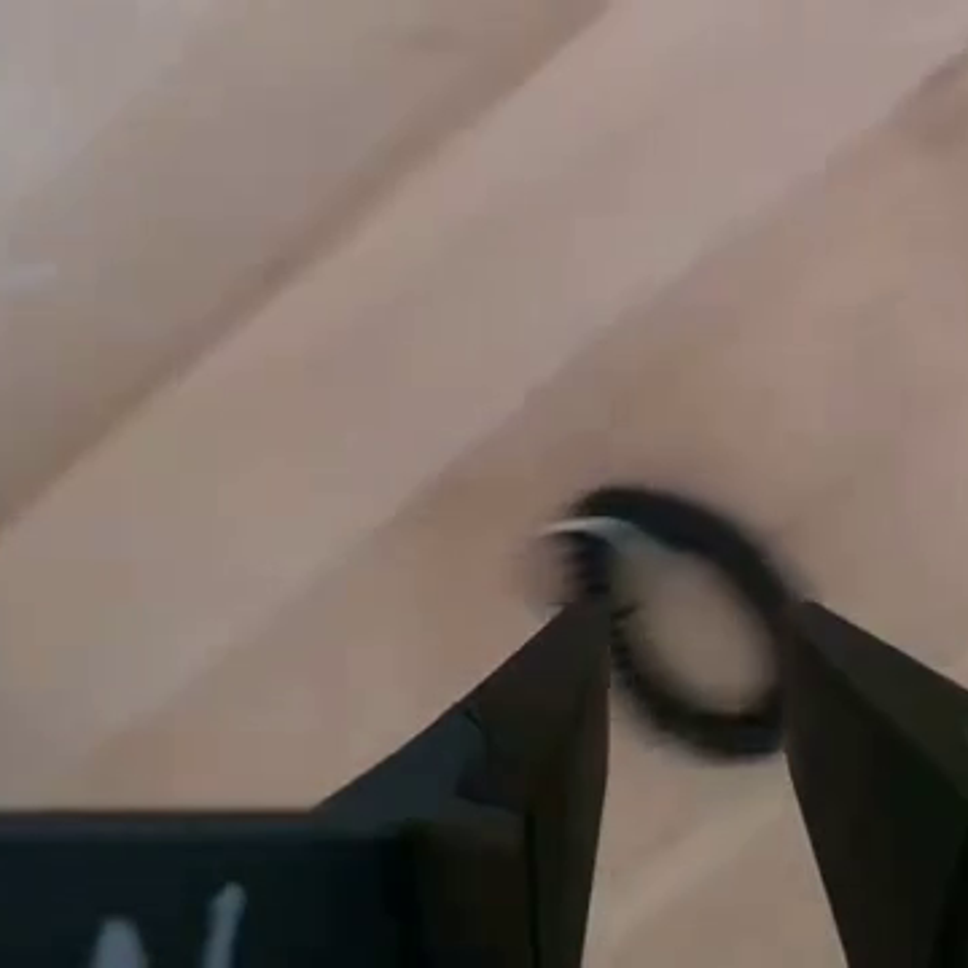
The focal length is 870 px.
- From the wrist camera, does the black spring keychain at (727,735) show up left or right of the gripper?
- Right.
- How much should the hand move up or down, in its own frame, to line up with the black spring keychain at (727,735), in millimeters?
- Down: 48 millimeters.
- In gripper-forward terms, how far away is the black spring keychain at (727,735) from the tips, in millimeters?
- ~48 millimeters.
